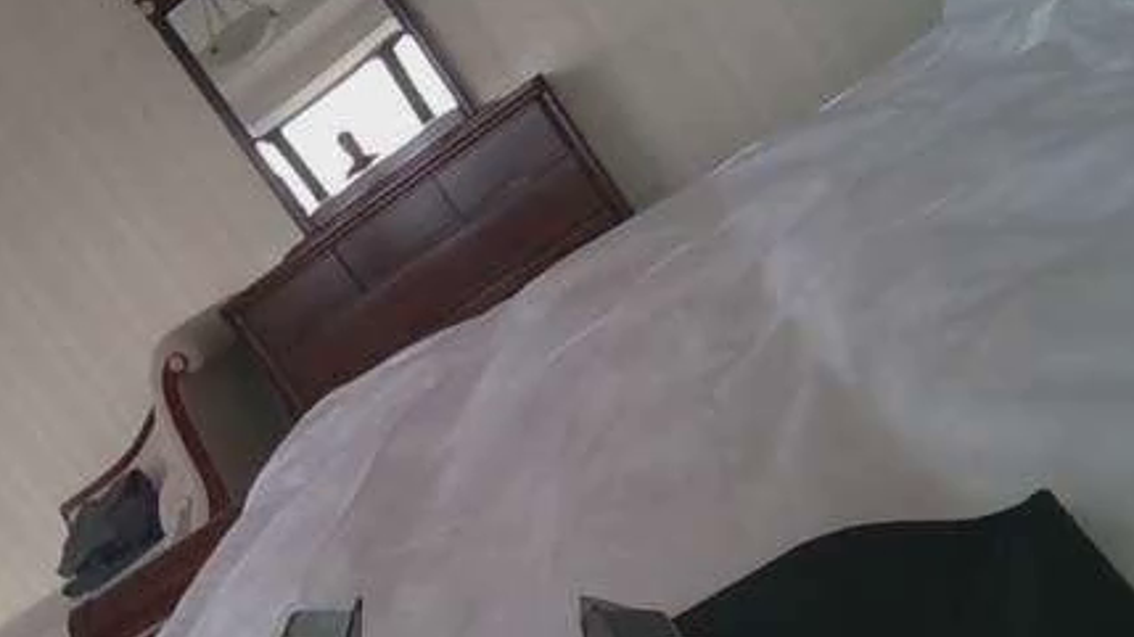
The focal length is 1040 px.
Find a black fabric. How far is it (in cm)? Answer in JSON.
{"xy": [117, 527], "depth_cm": 325.1}
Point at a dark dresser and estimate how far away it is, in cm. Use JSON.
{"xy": [466, 223], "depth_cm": 292.1}
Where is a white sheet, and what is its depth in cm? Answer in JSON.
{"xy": [987, 284], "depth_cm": 49.0}
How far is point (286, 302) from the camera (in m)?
3.057
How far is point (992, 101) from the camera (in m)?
0.733
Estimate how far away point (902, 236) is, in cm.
60.0
